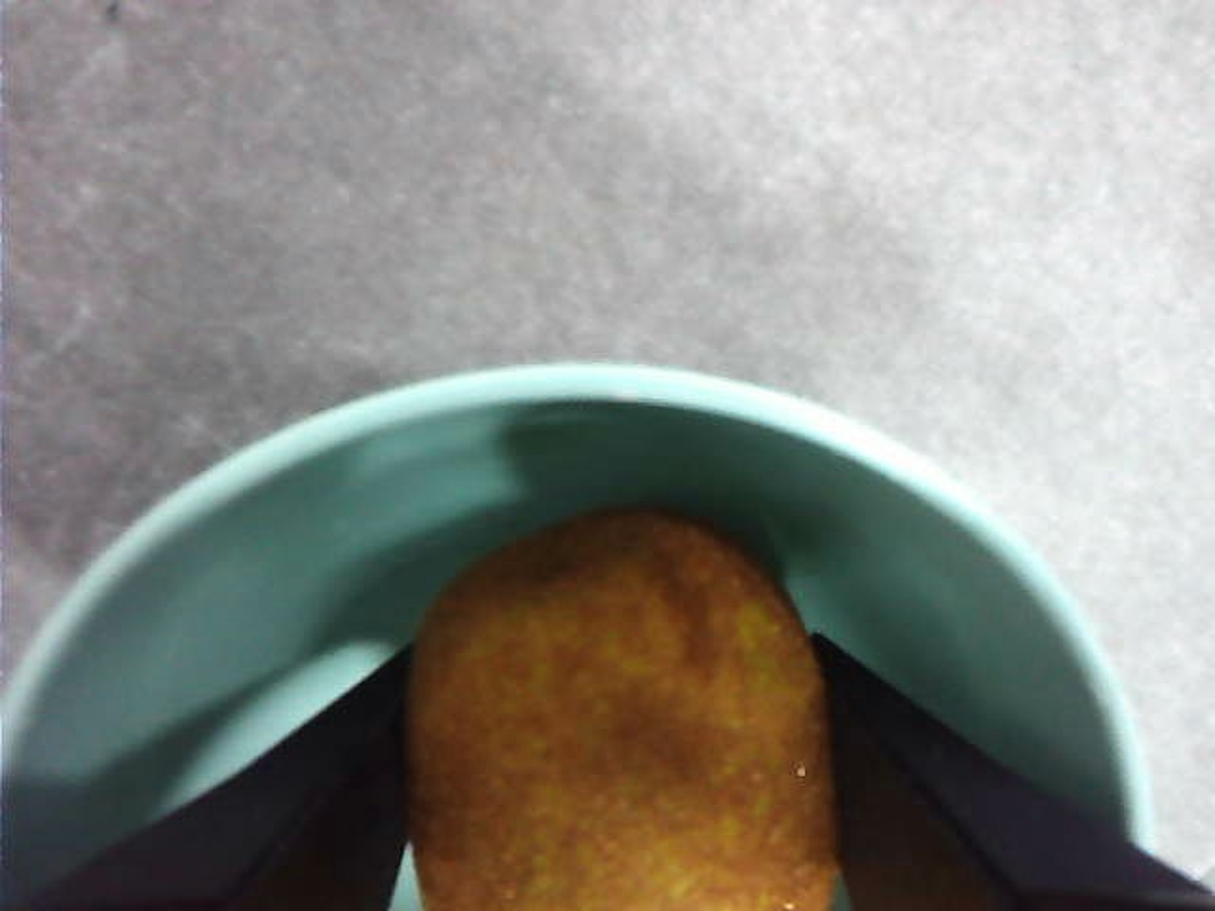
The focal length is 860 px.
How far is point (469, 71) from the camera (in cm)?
12.4
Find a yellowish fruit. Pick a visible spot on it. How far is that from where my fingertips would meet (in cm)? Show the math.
Where the fingertips would meet: pixel (629, 664), depth ≈ 12.3 cm
Yellowish fruit: pixel (623, 733), depth ≈ 8.9 cm
Forward = object depth - fingertip depth = 8.9 - 12.3 = -3.4 cm
Right of the fingertips ≈ -0.1 cm
Down from the fingertips ≈ -0.1 cm
Straight-line distance = √(forward² + right² + down²) = √((-3.4)² + (-0.1)² + (-0.1)²) = 3.4 cm
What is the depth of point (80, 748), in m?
0.093
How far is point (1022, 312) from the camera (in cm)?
13.4
